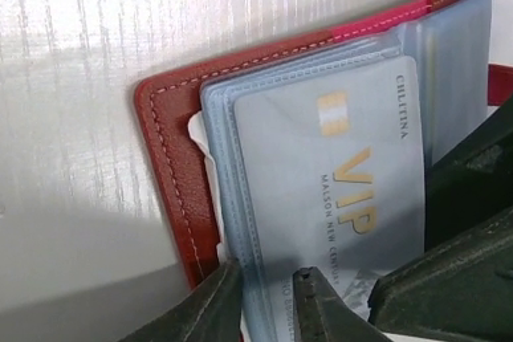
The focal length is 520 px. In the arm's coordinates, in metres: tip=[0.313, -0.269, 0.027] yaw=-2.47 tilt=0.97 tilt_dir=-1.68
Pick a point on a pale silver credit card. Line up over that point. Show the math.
Pale silver credit card: at (332, 141)
Where the gripper would land: (260, 277)
Gap right in the image ≈ 0.017 m
Gap up in the image ≈ 0.039 m
Image right, in the arm's axes = (cos(yaw), sin(yaw)) = (cos(-2.47), sin(-2.47)) = (-0.783, -0.622)
Image up, in the arm's axes = (-sin(yaw), cos(yaw)) = (0.622, -0.783)
Move = gap right · image right + gap up · image up = 0.017 · (-0.783, -0.622) + 0.039 · (0.622, -0.783) = (0.011, -0.041) m
Goal = tip + move = (0.313, -0.269) + (0.011, -0.041) = (0.324, -0.310) m
Distance to move = √(0.011² + (-0.041)²) = 0.042 m
Lined up already (within 0.02 m)? 0.042 ≥ 0.02, so no
